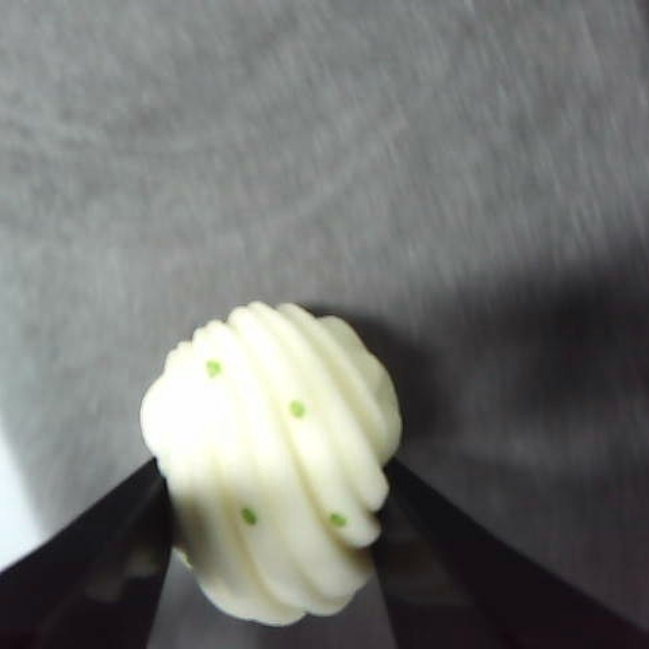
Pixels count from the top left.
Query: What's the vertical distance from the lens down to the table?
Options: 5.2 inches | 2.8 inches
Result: 5.2 inches
